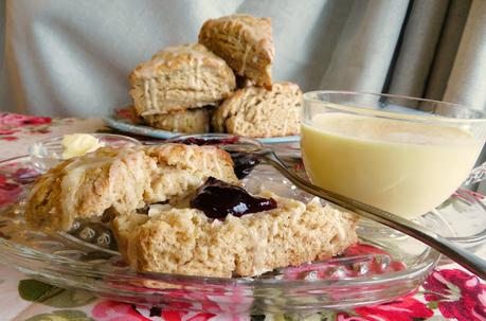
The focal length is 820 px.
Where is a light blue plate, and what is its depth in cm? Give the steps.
Pixel: (168, 135)
Edges: (105, 122), (298, 141)
Apparent span = √((298 − 105)² + (141 − 122)²) = 194 px
True span ≈ 14.1 cm
Depth = focal length × true span ÷ apparent span = 820 × 14.1 ÷ 194 = 59.6 cm
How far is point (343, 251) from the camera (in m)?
0.33
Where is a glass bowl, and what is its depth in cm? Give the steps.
Pixel: (55, 148)
Edges: (30, 155), (139, 141)
Apparent span = √((139 − 30)² + (155 − 141)²) = 110 px
True span ≈ 6.5 cm
Depth = focal length × true span ÷ apparent span = 820 × 6.5 ÷ 110 = 48.5 cm
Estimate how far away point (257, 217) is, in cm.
32.3
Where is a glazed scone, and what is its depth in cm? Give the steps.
Pixel: (235, 239)
Edges: (119, 246), (354, 231)
Apparent span = √((354 − 119)² + (246 − 231)²) = 235 px
True span ≈ 9.0 cm
Depth = focal length × true span ÷ apparent span = 820 × 9.0 ÷ 235 = 31.4 cm
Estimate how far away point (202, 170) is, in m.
0.36
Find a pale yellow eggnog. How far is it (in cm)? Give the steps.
Pixel: (388, 159)
Edges: (303, 148), (468, 170)
Apparent span = √((468 − 303)² + (170 − 148)²) = 166 px
True span ≈ 7.8 cm
Depth = focal length × true span ÷ apparent span = 820 × 7.8 ÷ 166 = 38.5 cm
